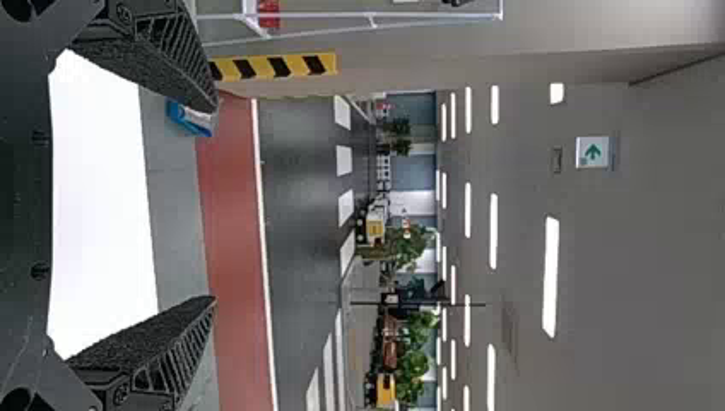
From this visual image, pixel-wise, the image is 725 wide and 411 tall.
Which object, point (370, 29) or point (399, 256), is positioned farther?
point (399, 256)

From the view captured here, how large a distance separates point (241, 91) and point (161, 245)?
3.773 ft

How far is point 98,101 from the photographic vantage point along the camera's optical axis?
1.284 feet

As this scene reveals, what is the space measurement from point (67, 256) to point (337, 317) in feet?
20.365

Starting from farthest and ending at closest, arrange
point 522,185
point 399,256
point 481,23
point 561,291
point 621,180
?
point 399,256 > point 522,185 > point 561,291 > point 621,180 > point 481,23

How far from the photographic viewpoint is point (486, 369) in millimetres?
7065

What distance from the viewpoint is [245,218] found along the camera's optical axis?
2810mm

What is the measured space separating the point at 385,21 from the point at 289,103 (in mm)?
2380

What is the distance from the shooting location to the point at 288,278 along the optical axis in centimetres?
376.3

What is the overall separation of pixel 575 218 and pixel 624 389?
1407 millimetres

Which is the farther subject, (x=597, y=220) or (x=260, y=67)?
(x=597, y=220)

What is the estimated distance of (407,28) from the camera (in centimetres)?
182.5

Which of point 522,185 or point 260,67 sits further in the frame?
point 522,185

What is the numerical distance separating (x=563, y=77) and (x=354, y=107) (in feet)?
23.518

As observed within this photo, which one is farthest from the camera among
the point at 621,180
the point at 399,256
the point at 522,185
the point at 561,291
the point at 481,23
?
the point at 399,256

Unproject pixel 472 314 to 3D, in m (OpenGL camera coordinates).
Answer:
(2.425, -2.429, -8.145)

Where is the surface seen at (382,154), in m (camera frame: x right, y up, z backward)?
(0.737, 1.857, -14.089)

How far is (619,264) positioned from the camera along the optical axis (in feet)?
8.806

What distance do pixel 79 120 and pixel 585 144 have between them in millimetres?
3032

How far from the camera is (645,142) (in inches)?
93.62

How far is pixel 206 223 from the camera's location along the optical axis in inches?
88.37

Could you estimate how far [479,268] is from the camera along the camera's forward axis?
7569 millimetres

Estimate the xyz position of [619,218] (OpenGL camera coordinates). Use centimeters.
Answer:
(188.4, -10.5, -269.0)
